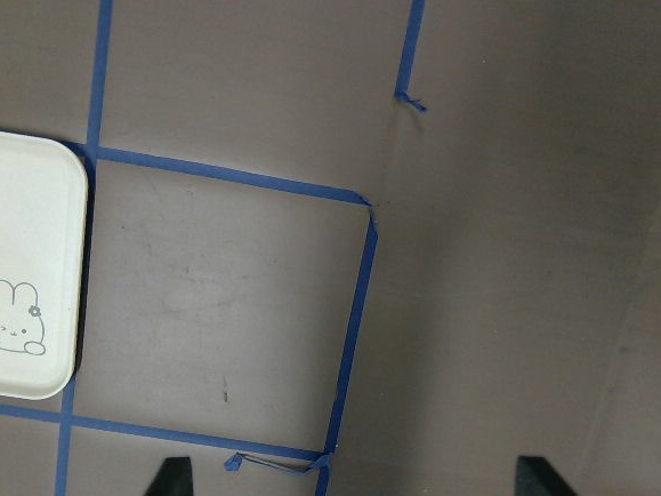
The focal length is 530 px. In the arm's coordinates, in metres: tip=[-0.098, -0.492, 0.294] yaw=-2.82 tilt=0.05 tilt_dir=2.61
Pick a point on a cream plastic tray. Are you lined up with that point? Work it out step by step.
Cream plastic tray: at (16, 185)
Spot straight below the gripper: (323, 290)
Offset right in the image ≈ -0.251 m
Offset up in the image ≈ 0.096 m
Image right, in the arm's axes = (cos(yaw), sin(yaw)) = (cos(-2.82), sin(-2.82)) = (-0.949, -0.316)
Image up, in the arm's axes = (-sin(yaw), cos(yaw)) = (0.316, -0.949)
Move = offset right · image right + offset up · image up = -0.251 · (-0.949, -0.316) + 0.096 · (0.316, -0.949) = (0.269, -0.012) m
New position = tip + move = (-0.098, -0.492) + (0.269, -0.012) = (0.171, -0.504) m
Distance to move = √(0.269² + (-0.012)²) = 0.269 m
Lined up (within 0.02 m)? 0.269 ≥ 0.02, so no
